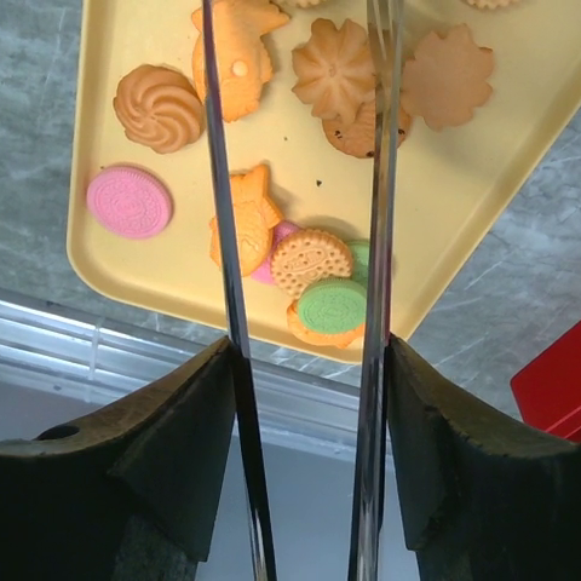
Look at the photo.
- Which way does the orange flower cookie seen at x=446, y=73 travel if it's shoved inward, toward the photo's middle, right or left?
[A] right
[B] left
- B
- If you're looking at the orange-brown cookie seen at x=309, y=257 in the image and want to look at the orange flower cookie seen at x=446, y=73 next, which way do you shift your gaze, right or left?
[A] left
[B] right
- B
